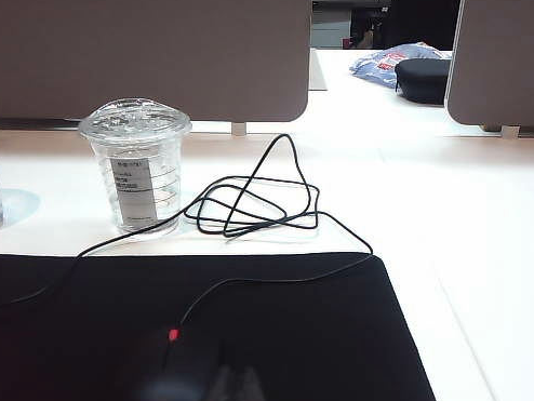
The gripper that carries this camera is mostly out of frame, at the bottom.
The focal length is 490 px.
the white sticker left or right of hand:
left
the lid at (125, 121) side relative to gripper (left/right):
left
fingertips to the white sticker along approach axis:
31.1 cm
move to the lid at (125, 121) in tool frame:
left by 14.0 cm, down by 8.9 cm, forward by 34.4 cm
